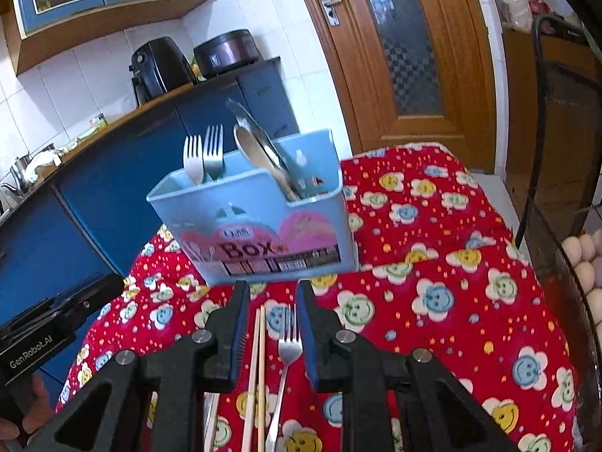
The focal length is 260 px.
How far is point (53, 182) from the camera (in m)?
0.455
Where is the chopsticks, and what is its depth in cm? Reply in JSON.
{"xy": [255, 359], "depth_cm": 20.1}
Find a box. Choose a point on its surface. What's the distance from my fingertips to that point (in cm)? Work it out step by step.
Where the fingertips would meet: pixel (273, 294), depth ≈ 12.9 cm
Box: pixel (257, 221), depth ≈ 22.0 cm
Ahead = object depth - fingertip depth = 22.0 - 12.9 = 9.1 cm
Right of the fingertips ≈ -1.3 cm
Down from the fingertips ≈ -3.8 cm
Distance = sqrt(ahead^2 + right^2 + down^2) = sqrt(9.1^2 + (-1.3)^2 + (-3.8)^2) = 9.9 cm
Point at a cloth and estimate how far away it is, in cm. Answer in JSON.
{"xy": [459, 267], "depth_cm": 18.9}
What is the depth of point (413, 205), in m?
0.299
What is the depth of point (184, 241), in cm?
26.6
